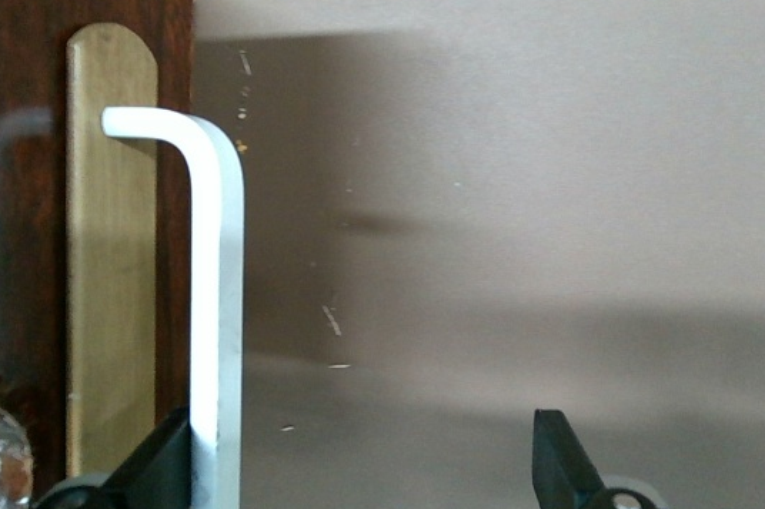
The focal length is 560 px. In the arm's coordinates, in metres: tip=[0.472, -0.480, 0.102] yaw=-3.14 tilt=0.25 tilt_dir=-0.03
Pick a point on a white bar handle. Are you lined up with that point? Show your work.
White bar handle: at (213, 164)
Spot straight below the gripper: (441, 320)
Error right in the image: about -0.025 m
Error up in the image: about 0.077 m
Image right, in the arm's axes = (cos(yaw), sin(yaw)) = (cos(-3.14), sin(-3.14)) = (-1.000, -0.002)
Image up, in the arm's axes = (-sin(yaw), cos(yaw)) = (0.002, -1.000)
Move = error right * image right + error up * image up = -0.025 * (-1.000, -0.002) + 0.077 * (0.002, -1.000) = (0.025, -0.077) m
New position = tip + move = (0.472, -0.480) + (0.025, -0.077) = (0.497, -0.557) m
Distance to move = sqrt(0.025^2 + (-0.077)^2) = 0.081 m
Lined up (within 0.02 m)? 0.081 >= 0.02, so no
